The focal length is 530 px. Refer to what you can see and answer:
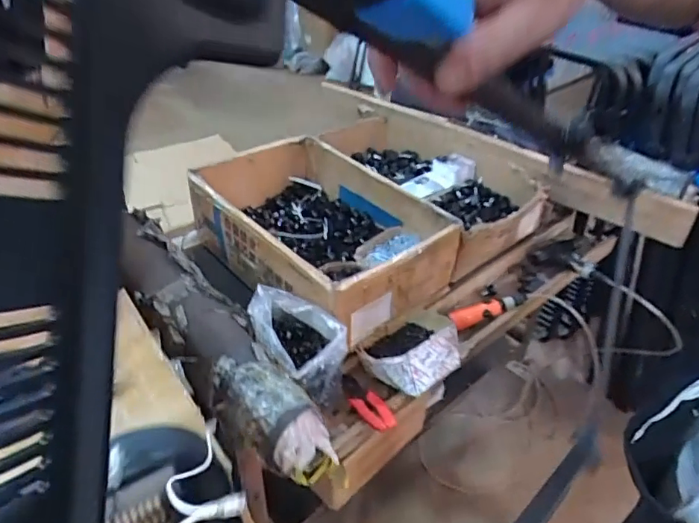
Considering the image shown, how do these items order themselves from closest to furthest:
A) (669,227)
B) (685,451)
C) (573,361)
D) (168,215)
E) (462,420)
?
(685,451) → (669,227) → (462,420) → (573,361) → (168,215)

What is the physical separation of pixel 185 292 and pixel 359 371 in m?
0.354

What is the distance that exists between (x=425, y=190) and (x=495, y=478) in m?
0.863

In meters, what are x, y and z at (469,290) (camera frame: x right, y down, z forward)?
(0.271, 0.065, 1.181)

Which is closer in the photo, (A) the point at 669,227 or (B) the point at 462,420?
(A) the point at 669,227

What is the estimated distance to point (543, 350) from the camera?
6.059 feet

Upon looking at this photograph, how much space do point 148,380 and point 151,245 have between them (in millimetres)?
393

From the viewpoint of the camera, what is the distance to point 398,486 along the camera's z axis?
1.466 metres

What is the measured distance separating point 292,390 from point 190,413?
0.470 ft

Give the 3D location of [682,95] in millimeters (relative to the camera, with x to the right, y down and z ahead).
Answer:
(759, -379, 1191)

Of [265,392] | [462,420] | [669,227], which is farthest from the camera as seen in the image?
[462,420]

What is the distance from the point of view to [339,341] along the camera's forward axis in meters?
0.851

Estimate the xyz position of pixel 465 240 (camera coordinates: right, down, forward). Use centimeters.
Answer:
(24.0, -4.4, 108.3)

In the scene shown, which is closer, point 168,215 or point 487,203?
point 487,203

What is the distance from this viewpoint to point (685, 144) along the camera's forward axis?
3.971ft

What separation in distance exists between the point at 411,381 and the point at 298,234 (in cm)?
50.4

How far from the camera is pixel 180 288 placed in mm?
853

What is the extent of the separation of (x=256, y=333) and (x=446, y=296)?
471 mm

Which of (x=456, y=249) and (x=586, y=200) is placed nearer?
(x=456, y=249)

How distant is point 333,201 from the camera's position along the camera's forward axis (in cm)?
136.4

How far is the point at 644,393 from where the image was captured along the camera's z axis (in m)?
1.343

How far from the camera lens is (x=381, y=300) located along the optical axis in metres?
0.972

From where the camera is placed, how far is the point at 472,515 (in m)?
1.450
